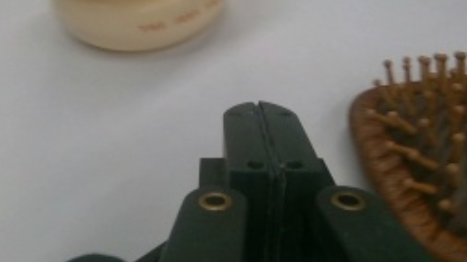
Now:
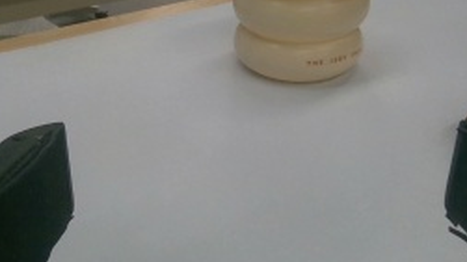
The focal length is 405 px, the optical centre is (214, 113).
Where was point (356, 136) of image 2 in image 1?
[207, 142]
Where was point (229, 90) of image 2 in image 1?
[45, 74]
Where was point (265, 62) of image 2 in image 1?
[86, 30]
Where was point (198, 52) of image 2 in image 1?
[14, 9]
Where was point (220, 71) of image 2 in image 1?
[38, 40]
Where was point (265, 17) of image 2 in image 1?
out of view
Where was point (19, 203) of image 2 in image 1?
on the gripper
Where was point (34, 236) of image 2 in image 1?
on the gripper
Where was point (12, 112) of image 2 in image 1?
out of view
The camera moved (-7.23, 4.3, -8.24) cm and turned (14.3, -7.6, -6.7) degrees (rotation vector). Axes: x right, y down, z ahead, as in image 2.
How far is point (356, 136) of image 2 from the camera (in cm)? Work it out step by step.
Same point in image 1: (207, 142)
Lens distortion: small
Corrected for the turn = (207, 142) rotated by (-14.3, 7.6, 6.7) degrees = (252, 250)
Disparity in y = 250 − 136 = 114 px
Pixels from centre = 250 − 113 = 137 px
Depth = (focal length × move down − pixels from centre × move ahead) ÷ disparity = (405 × 4.3 − 137 × (-8.24)) ÷ 114 = (1741.5 − (-1128.88)) ÷ 114 = 2870.38 ÷ 114 = 25.2 cm
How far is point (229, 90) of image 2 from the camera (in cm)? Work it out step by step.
Same point in image 1: (45, 74)
Lens distortion: small
Corrected for the turn = (45, 74) rotated by (-14.3, 7.6, 6.7) degrees = (105, 159)
Disparity in x = 105 − 229 = -124 px
Pixels from centre = 105 − 214 = -109 px
Depth = (focal length × move right − pixels from centre × move ahead) ÷ disparity = (405 × (-7.23) − (-109) × (-8.24)) ÷ (-124) = (-2928.15 − 898.16) ÷ (-124) = -3826.31 ÷ (-124) = 30.9 cm
